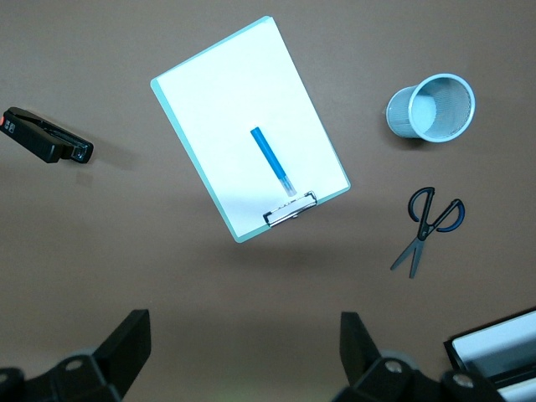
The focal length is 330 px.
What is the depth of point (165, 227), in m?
0.572
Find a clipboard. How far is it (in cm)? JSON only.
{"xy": [243, 85], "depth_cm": 52.5}
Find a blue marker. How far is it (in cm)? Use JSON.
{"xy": [261, 141], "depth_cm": 53.1}
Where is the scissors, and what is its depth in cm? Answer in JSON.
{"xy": [415, 246], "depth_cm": 56.4}
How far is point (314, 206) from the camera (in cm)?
55.8
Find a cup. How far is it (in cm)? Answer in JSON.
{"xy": [432, 110], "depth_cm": 51.2}
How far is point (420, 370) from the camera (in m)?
0.606
